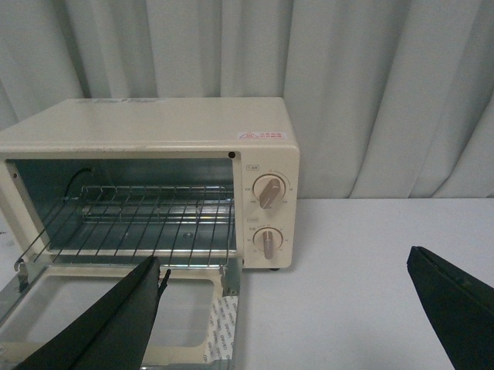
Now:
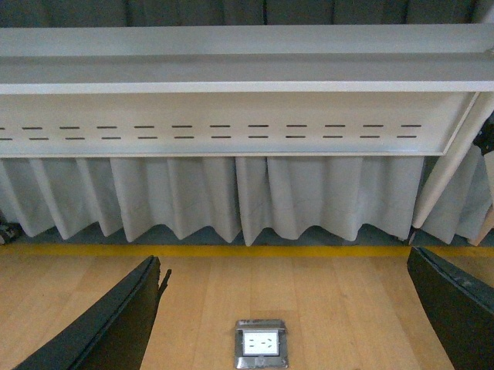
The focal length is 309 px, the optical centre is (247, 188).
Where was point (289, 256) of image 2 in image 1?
hidden
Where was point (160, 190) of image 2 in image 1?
hidden
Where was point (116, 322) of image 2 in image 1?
on the gripper
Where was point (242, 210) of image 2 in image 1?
hidden
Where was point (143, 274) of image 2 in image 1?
on the gripper
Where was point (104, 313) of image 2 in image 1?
on the gripper
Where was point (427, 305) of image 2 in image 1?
on the gripper
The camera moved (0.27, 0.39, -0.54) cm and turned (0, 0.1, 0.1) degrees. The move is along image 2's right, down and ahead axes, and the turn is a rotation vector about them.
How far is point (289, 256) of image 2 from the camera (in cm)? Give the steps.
Match in image 1: hidden, so can't triangulate
Depth by eye ~ 91.6 cm
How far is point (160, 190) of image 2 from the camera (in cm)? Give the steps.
Match in image 1: hidden, so can't triangulate
Depth by eye ~ 87.7 cm
